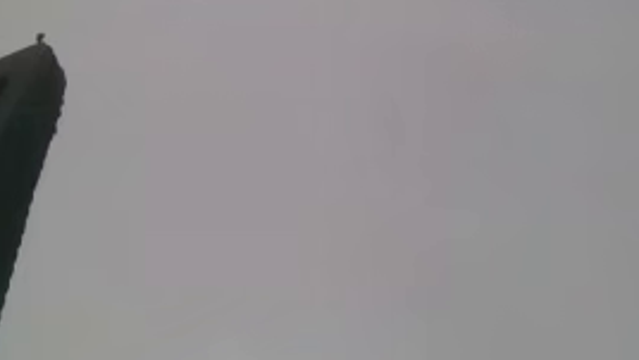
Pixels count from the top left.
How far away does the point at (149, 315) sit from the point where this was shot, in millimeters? around 284 millimeters
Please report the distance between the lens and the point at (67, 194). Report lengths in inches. around 12.6 inches
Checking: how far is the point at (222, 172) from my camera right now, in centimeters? around 33.2 centimeters
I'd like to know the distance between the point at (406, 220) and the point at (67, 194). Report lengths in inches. around 5.5 inches
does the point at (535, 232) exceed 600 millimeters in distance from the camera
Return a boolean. false
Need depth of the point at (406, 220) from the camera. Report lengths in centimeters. around 32.0 centimeters
